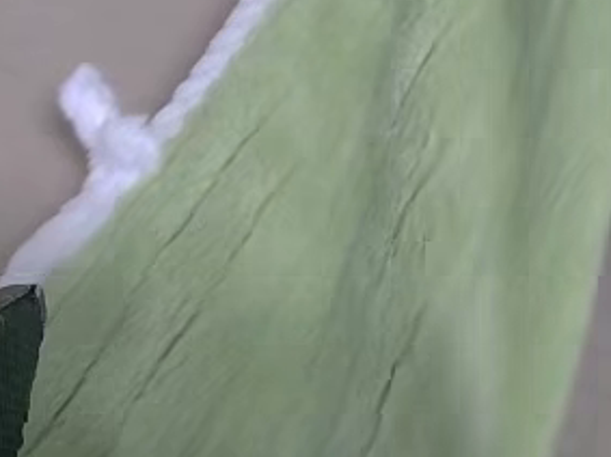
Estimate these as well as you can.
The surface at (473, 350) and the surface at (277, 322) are 43 mm apart.
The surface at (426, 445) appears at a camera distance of 162 mm.
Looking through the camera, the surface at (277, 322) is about 166 mm away.
